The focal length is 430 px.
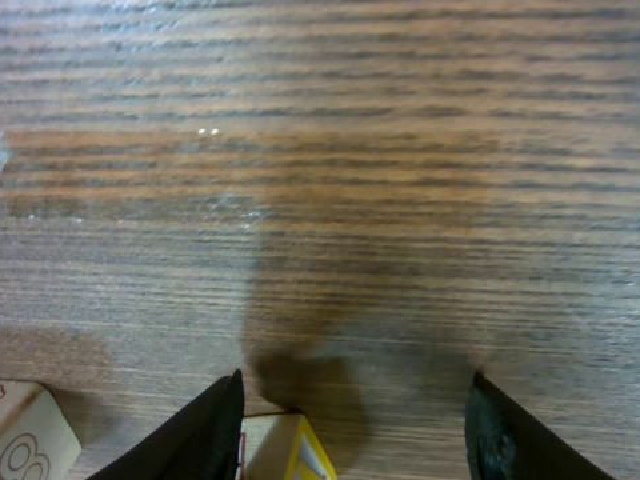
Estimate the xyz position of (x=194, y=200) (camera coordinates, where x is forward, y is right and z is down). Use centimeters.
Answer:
(8.2, -2.3, -0.7)

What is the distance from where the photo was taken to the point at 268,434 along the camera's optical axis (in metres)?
0.105

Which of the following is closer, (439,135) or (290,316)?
(439,135)

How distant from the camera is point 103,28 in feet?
0.228

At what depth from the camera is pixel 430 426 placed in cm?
10.2

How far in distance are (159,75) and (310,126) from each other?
0.025 m

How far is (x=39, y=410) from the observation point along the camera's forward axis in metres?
0.118

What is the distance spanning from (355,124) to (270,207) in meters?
0.022

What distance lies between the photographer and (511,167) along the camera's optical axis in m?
0.067

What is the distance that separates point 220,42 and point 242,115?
11 mm

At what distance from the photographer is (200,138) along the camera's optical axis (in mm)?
75

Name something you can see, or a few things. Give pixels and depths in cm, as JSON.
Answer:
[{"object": "cube", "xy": [280, 448], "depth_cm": 9.9}]

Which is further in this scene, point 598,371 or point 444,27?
point 598,371

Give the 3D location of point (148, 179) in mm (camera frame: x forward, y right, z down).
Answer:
(81, -31, -11)

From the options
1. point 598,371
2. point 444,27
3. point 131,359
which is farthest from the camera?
point 131,359

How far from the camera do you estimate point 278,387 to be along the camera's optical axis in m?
0.104

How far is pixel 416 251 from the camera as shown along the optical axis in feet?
0.257
